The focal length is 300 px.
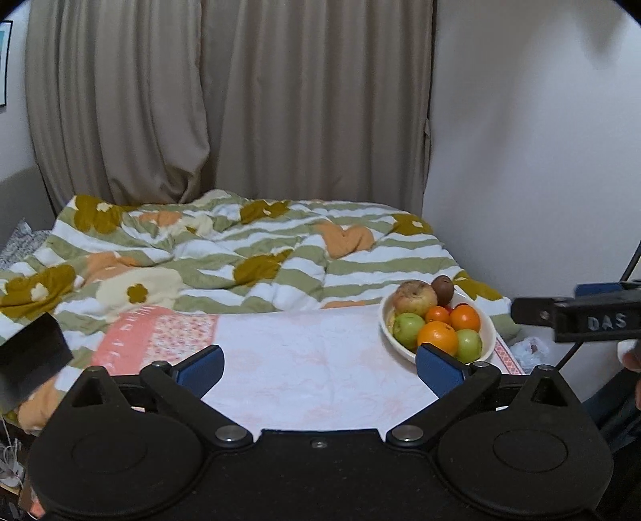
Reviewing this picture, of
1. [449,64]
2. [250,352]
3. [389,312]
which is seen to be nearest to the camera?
[250,352]

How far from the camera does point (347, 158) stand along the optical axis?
1466 mm

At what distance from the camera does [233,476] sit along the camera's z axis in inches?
1.87

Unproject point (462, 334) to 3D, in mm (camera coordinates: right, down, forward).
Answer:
(205, 81, 395)

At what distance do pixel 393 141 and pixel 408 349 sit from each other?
1.33m

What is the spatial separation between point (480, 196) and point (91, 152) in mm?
1841

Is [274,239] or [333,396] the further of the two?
[274,239]

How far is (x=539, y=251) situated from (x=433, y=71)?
40.56 inches

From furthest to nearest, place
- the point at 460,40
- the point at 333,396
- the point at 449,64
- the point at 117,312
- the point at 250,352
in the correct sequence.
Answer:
the point at 449,64, the point at 460,40, the point at 117,312, the point at 250,352, the point at 333,396

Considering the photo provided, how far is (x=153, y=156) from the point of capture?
1.21 meters

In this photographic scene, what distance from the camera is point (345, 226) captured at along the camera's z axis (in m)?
1.19

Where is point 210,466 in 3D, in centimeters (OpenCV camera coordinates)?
(-2.3, 3.8, 5.0)

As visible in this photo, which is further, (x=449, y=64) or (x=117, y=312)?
(x=449, y=64)

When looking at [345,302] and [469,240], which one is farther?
[469,240]

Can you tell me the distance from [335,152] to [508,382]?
151.8cm

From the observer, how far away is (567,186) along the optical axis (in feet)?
2.01

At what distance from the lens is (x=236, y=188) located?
57.91 inches

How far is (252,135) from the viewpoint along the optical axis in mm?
1338

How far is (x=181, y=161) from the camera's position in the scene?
1202mm

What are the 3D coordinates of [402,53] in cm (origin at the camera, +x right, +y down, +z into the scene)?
(39.8, -110.6, 112.2)

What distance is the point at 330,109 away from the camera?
4.258 ft

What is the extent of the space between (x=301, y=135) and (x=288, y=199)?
357mm

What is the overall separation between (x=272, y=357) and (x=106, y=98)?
1.46m
